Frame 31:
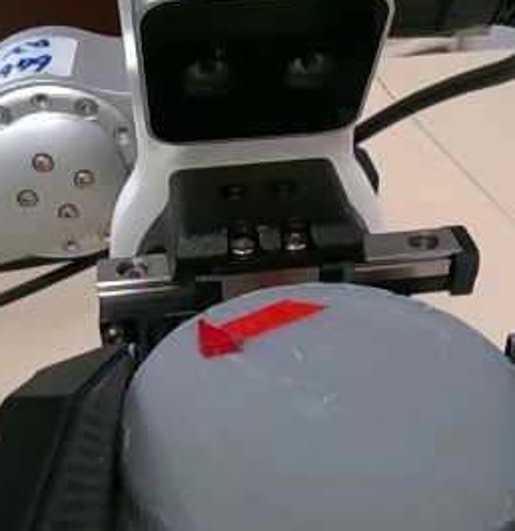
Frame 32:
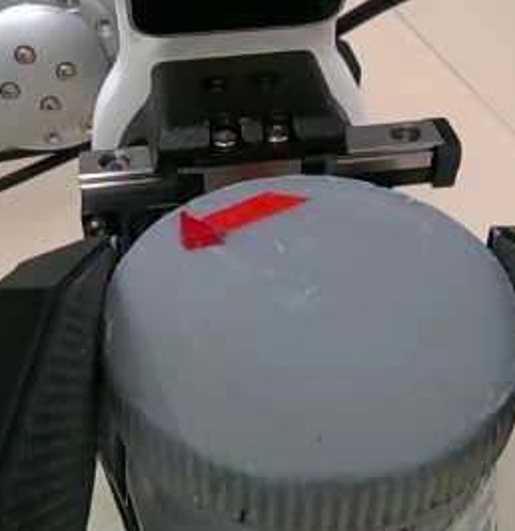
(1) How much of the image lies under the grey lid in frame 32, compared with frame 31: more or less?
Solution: more
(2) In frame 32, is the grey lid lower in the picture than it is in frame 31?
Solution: no
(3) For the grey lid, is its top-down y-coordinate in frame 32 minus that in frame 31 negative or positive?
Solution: negative
